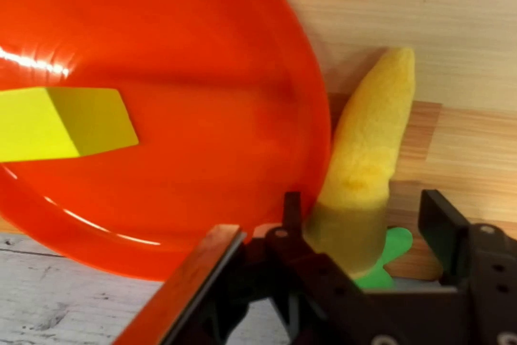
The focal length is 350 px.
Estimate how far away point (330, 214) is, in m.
0.159
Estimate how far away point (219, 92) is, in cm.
17.0
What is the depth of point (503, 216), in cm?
19.4
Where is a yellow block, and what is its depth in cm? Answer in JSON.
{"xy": [61, 122], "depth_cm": 12.9}
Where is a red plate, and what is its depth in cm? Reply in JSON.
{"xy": [206, 61], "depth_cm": 16.4}
